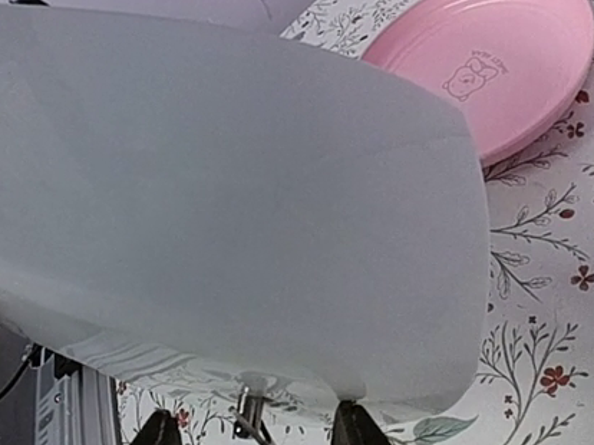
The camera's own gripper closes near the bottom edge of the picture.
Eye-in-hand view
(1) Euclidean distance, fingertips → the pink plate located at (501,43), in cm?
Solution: I estimate 32.0 cm.
